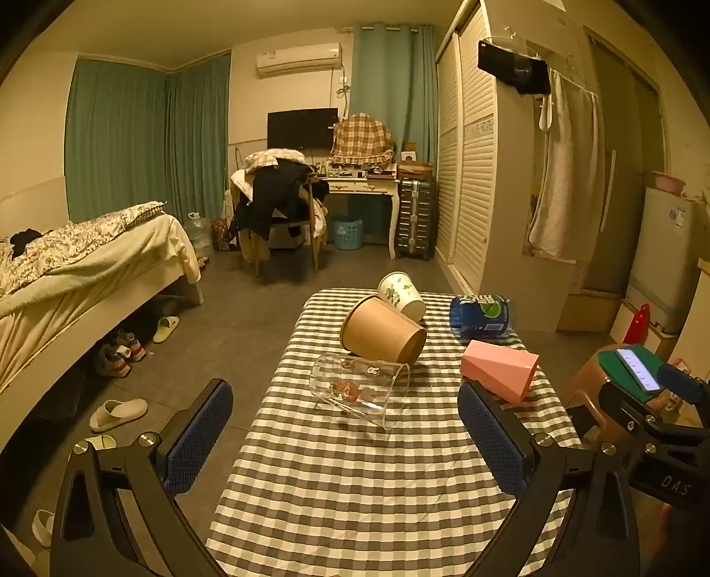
[request] I want to know how far the point at (408, 133) is from the camera. Measure in m. Reply in plain English.
[reply] 2.244 m, roughly.
[request] Which one is farther, camera-wise: the checked table at (355, 480) or the brown paper cup at (381, 330)? Reply in plain English.
[reply] My answer is the brown paper cup.
[request] Please report the distance between the lens and the pink faceted cup at (500, 369). Measure in m. Reply in plain English.
[reply] The pink faceted cup at (500, 369) sits about 0.284 m away.
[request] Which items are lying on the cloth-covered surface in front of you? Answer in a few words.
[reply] Brown cup, leaf-patterned white cup, clear cup, blue cup, pink cup
[request] What depth does the camera see the point at (140, 198) at? Measure in m. Reply in plain English.
[reply] 2.322 m.
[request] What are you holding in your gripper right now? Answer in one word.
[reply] Nothing
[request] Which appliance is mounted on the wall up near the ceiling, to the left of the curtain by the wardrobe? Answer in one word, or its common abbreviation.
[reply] AC
